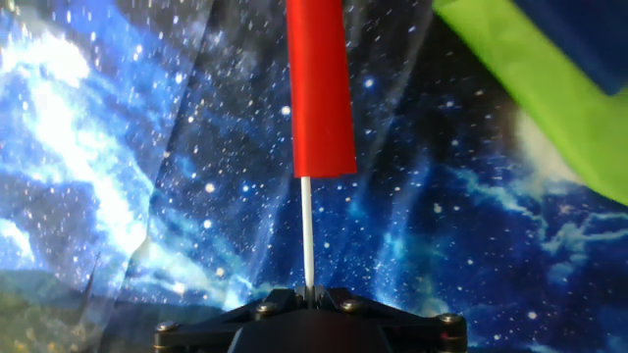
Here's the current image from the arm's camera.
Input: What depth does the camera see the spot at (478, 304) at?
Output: 43.8 centimetres
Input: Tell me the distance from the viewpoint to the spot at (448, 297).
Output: 43.9 centimetres
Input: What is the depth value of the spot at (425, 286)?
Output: 43.9 centimetres
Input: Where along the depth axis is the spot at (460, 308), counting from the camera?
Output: 43.9 centimetres
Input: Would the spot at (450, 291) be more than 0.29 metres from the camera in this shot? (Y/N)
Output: Y
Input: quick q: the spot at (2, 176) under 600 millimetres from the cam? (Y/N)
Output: Y
